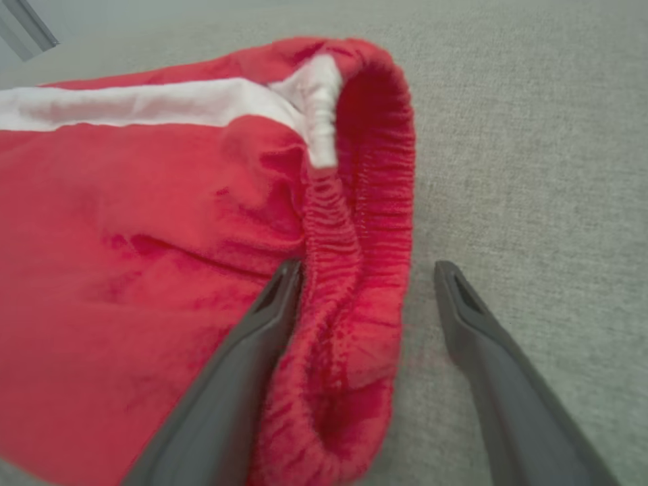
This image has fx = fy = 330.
[request] does point (174, 209) sit further than 0.3 m away from the lens
[reply] no
[request] How far back from point (333, 196) is point (447, 33) along the optical axis? Measure in m. Round it.
[reply] 0.10
[request] For this image, determine the depth of point (540, 200). Measure in m. Round it.
[reply] 0.10
[request] Give the depth of point (489, 241) relative to the camera. Measure in m. Round it.
[reply] 0.10
[request] Looking at this photo, what's the depth of point (626, 110)? Measure in m. Round it.
[reply] 0.12
